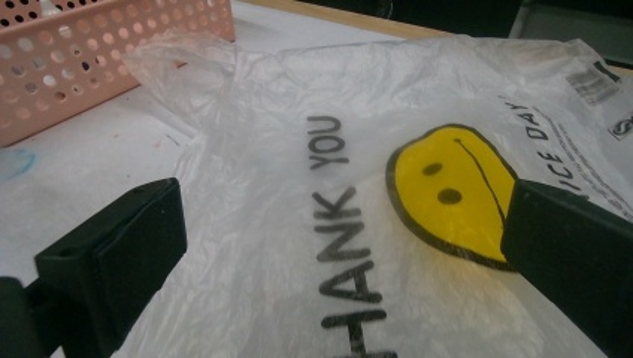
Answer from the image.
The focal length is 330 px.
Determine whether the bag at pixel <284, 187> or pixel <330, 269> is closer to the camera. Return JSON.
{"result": "pixel <330, 269>"}
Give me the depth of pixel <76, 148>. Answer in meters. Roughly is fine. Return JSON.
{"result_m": 0.27}
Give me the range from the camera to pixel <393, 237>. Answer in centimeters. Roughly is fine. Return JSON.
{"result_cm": 18}
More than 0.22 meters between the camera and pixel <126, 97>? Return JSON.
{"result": true}
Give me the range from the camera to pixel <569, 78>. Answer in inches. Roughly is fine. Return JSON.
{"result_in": 10}
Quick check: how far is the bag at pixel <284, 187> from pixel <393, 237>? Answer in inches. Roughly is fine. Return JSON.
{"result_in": 3}
